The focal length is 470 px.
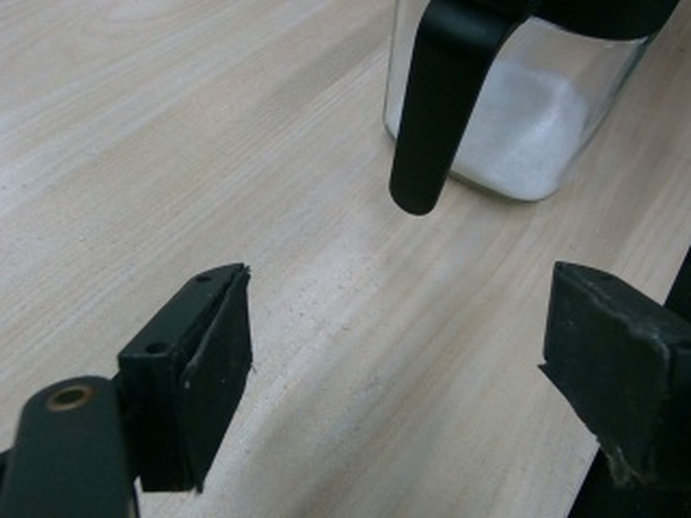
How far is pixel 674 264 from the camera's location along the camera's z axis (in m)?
0.157

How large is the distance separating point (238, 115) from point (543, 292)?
0.435ft

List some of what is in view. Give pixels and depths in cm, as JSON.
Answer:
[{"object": "jar", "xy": [519, 130], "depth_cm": 14.1}, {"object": "handle", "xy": [439, 102], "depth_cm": 11.2}]

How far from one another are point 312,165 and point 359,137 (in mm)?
24

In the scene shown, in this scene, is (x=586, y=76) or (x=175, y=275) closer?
(x=586, y=76)

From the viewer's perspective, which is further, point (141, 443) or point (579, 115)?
point (579, 115)

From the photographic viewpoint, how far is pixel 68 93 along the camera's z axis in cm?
19.3

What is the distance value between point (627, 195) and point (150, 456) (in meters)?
0.179

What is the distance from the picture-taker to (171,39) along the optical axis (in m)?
0.213

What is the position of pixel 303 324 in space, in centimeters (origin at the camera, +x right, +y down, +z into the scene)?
(-1.3, 2.0, 14.3)

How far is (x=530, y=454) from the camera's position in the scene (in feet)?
0.408

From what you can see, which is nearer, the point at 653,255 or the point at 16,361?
the point at 16,361

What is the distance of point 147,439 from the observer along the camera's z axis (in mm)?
67

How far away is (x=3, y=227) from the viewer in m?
0.158

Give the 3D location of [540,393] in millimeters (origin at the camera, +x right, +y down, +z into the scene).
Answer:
(57, 39, 133)

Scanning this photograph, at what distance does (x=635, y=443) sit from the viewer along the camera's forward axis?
6.9cm

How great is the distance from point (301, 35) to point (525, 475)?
0.200m

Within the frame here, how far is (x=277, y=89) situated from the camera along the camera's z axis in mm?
198
